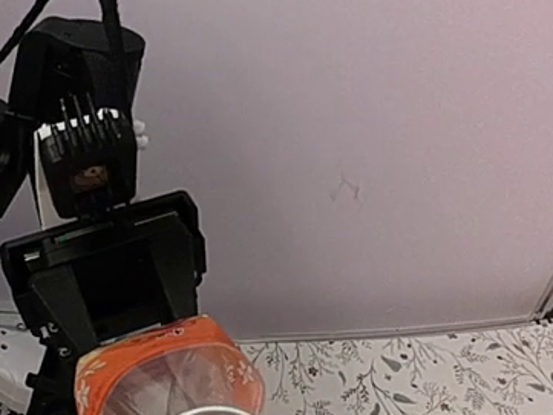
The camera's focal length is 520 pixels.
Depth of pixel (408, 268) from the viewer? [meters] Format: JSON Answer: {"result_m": 0.732}
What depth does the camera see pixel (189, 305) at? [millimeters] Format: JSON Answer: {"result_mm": 224}
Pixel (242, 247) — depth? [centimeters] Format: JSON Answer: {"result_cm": 65.4}
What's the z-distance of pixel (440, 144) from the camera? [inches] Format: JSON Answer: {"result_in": 25.0}
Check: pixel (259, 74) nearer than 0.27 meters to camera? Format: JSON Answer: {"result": false}
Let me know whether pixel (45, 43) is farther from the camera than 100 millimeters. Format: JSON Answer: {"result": true}
